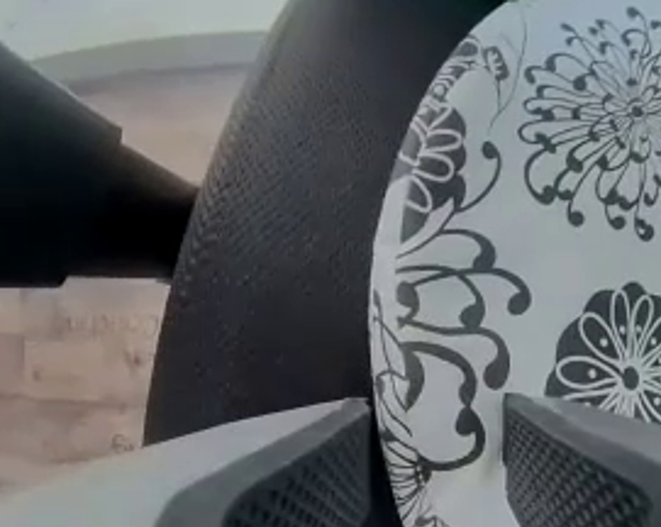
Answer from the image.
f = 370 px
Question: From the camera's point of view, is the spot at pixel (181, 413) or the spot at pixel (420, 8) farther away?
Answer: The spot at pixel (420, 8).

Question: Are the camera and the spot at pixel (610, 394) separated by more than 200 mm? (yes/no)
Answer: No.

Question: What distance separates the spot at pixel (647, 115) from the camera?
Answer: ~120 mm.

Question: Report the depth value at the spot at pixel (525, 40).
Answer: ~123 mm.

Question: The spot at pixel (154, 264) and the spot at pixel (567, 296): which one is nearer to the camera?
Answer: The spot at pixel (567, 296).

